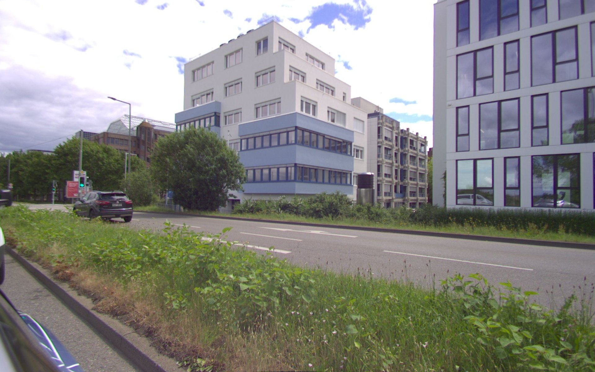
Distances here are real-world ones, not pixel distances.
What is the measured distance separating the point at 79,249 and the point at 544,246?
434 inches

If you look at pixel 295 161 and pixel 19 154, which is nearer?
pixel 295 161

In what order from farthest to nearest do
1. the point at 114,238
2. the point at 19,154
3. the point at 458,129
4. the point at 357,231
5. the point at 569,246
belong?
the point at 19,154 → the point at 458,129 → the point at 357,231 → the point at 569,246 → the point at 114,238

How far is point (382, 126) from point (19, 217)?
55.8 metres

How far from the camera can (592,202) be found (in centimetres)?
1650

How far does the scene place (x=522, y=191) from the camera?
1848 centimetres

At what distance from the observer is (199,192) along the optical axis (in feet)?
69.0

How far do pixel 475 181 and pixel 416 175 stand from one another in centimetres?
5549

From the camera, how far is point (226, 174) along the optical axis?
20.7 metres

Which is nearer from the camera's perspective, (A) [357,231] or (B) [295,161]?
(A) [357,231]

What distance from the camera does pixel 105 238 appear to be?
21.2 ft

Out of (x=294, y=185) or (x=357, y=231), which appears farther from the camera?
(x=294, y=185)

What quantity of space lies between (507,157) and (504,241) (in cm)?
1279

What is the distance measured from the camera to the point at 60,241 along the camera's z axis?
22.7 feet

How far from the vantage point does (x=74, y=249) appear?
6.24 meters

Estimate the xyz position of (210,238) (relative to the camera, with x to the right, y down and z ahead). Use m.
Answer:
(-2.75, 1.73, 10.31)

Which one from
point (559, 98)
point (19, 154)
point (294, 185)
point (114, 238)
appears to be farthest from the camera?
point (19, 154)

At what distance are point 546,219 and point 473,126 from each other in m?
6.82

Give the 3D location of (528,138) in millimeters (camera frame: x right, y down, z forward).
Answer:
(13965, -2690, 18344)

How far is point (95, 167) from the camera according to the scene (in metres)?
65.8

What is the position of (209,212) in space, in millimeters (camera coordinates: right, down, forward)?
(-5865, 1867, 21841)

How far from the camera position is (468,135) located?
20567 mm

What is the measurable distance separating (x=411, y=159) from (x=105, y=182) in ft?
223
